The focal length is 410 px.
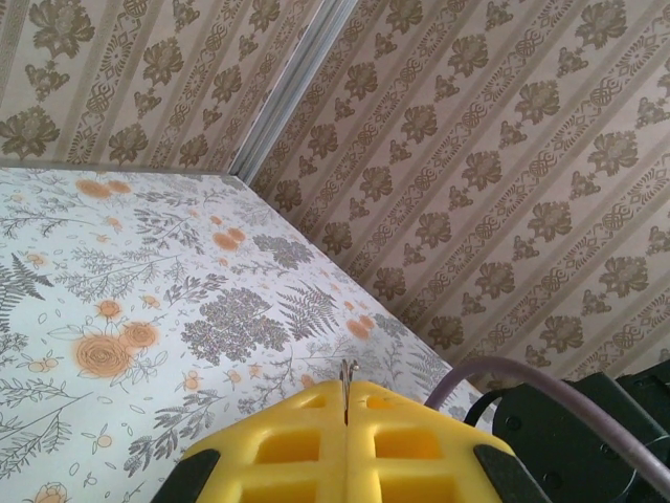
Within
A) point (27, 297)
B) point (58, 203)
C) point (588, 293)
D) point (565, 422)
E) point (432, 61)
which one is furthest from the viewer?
point (432, 61)

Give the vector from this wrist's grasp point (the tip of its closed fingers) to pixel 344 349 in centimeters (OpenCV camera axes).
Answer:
(0.7, 10.0, 47.1)

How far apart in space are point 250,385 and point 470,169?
0.52m

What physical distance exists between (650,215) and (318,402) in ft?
2.40

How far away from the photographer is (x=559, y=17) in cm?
63.2

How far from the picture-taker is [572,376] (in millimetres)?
693

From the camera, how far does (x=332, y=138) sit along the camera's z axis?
32.06 inches

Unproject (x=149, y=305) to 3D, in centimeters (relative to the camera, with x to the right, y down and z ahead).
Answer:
(-19.5, 5.5, 41.8)

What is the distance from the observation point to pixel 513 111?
2.218 feet

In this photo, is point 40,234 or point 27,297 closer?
point 27,297

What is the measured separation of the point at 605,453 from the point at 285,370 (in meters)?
0.34

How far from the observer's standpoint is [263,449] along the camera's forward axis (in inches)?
2.77

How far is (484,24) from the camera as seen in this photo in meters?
0.68

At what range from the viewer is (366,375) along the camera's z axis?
54.4 centimetres

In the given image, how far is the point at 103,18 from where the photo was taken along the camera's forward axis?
1.557 feet

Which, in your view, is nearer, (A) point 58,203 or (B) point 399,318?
(A) point 58,203

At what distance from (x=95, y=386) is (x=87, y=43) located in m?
0.40

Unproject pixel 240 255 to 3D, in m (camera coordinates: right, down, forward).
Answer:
(-0.145, 0.004, 0.600)

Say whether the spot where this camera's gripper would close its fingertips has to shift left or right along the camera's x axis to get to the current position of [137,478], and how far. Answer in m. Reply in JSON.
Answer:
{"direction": "left", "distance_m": 0.142}

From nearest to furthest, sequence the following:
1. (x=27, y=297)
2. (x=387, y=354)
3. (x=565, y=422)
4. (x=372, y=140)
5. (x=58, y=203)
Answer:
(x=565, y=422)
(x=27, y=297)
(x=58, y=203)
(x=387, y=354)
(x=372, y=140)

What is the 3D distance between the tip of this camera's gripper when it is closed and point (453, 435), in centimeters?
3.2

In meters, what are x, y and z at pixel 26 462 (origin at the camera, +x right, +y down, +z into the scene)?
(-0.195, 0.132, 0.253)

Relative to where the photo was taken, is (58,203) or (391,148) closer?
(58,203)

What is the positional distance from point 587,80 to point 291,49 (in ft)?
1.69

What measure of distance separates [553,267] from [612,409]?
0.56 metres

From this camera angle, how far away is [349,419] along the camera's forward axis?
0.238 ft

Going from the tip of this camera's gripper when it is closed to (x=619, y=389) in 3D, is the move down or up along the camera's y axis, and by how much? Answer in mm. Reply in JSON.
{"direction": "down", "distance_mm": 29}
